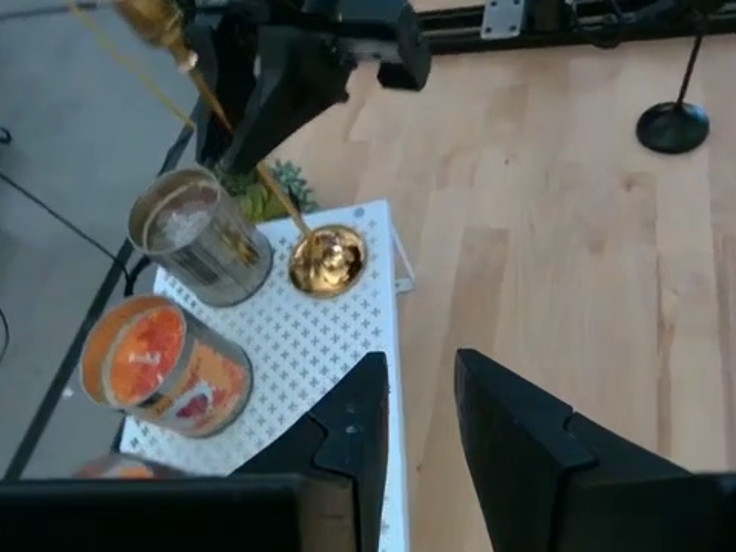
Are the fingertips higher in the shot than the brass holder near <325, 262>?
no
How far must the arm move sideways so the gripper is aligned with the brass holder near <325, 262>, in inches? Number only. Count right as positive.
-1.8
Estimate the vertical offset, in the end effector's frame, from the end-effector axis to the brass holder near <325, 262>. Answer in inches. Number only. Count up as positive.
-2.6
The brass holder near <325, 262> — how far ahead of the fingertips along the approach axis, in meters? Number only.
0.279
